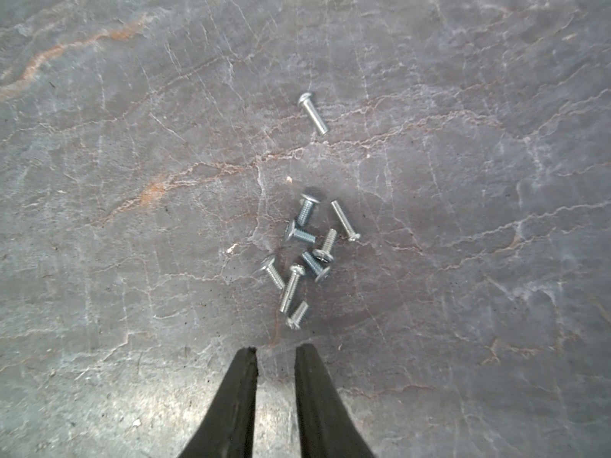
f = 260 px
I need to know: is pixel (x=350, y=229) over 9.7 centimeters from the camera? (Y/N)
Y
